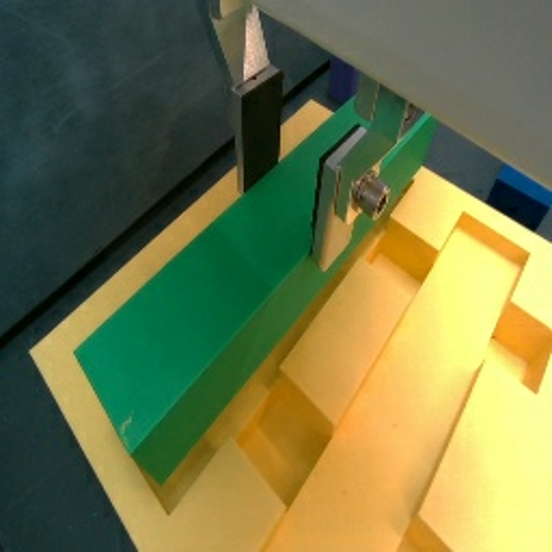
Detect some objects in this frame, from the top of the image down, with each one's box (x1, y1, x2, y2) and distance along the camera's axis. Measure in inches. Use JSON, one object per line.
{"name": "blue block", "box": [328, 56, 358, 104], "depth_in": 13.8}
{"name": "blue block", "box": [487, 166, 552, 231], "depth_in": 9.6}

